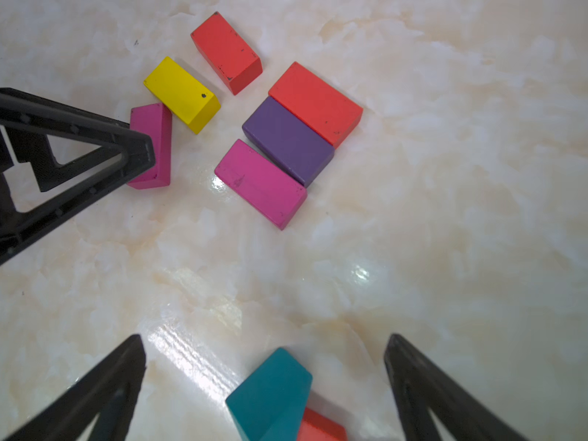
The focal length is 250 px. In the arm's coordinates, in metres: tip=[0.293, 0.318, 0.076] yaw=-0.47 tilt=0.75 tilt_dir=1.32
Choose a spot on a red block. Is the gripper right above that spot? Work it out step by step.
Red block: at (320, 425)
Going straight down, the gripper lands at: (285, 326)
Error right in the picture ≈ 0.019 m
Error up in the picture ≈ -0.044 m
Picture right, in the arm's axes = (cos(yaw), sin(yaw)) = (cos(-0.47), sin(-0.47)) = (0.892, -0.453)
Picture up, in the arm's axes = (-sin(yaw), cos(yaw)) = (0.453, 0.892)
Move = error right × picture right + error up × picture up = 0.019 × (0.892, -0.453) + (-0.044) × (0.453, 0.892) = (-0.003, -0.048) m
Goal = tip + move = (0.293, 0.318) + (-0.003, -0.048) = (0.290, 0.270) m
Length of the move = √((-0.003)² + (-0.048)²) = 0.048 m
Lined up (within 0.02 m)? 0.048 ≥ 0.02, so no
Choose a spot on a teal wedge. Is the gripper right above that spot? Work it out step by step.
Teal wedge: at (271, 393)
Going straight down, the gripper lands at: (285, 326)
Error right in the picture ≈ -0.006 m
Error up in the picture ≈ -0.029 m
Picture right, in the arm's axes = (cos(yaw), sin(yaw)) = (cos(-0.47), sin(-0.47)) = (0.892, -0.453)
Picture up, in the arm's axes = (-sin(yaw), cos(yaw)) = (0.453, 0.892)
Move = error right × picture right + error up × picture up = -0.006 × (0.892, -0.453) + (-0.029) × (0.453, 0.892) = (-0.018, -0.023) m
Goal = tip + move = (0.293, 0.318) + (-0.018, -0.023) = (0.275, 0.295) m
Length of the move = √((-0.018)² + (-0.023)²) = 0.029 m
Lined up (within 0.02 m)? 0.029 ≥ 0.02, so no
